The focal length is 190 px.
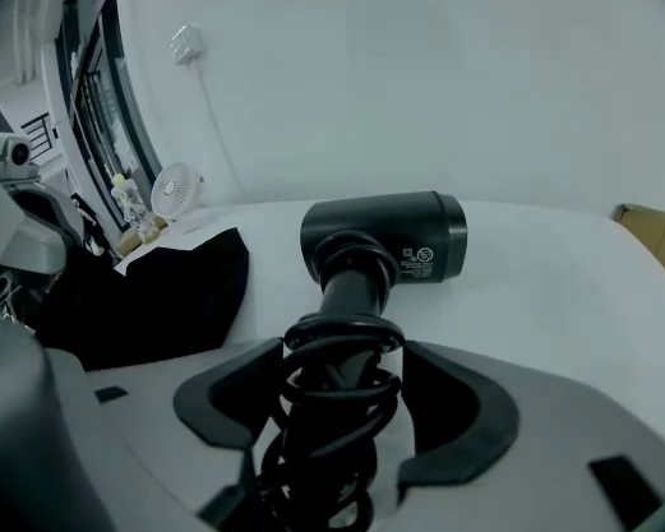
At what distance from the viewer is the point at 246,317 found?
17.8cm

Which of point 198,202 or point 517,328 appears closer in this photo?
point 517,328

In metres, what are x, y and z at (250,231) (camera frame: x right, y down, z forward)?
(-0.150, -0.062, 0.337)

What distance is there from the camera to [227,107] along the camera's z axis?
37.6 centimetres

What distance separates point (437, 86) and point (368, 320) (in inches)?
15.88

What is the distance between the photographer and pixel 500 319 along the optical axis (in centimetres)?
10.8

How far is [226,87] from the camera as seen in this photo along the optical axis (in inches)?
13.25

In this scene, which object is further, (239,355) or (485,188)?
(485,188)

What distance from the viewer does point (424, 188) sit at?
0.370m

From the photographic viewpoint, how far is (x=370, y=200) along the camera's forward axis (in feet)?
0.452

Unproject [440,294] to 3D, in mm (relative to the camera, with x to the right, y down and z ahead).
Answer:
(86, 24, 141)

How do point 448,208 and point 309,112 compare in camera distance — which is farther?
point 309,112

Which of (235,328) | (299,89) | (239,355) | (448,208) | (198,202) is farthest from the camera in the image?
(198,202)

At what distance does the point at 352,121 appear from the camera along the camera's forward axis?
32.4 cm

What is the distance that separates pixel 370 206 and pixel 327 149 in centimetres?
32.9

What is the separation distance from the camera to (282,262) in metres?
0.234

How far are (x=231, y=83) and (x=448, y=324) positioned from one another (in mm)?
625

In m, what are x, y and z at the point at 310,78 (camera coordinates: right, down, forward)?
(-0.049, -0.372, 0.284)

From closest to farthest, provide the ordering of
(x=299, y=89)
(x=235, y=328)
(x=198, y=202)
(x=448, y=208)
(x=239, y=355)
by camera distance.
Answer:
(x=239, y=355), (x=448, y=208), (x=235, y=328), (x=299, y=89), (x=198, y=202)

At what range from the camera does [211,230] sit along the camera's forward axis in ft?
1.368

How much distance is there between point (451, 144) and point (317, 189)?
1.050 ft

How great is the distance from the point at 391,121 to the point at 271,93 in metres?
0.275

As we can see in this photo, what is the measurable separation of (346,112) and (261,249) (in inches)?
12.26
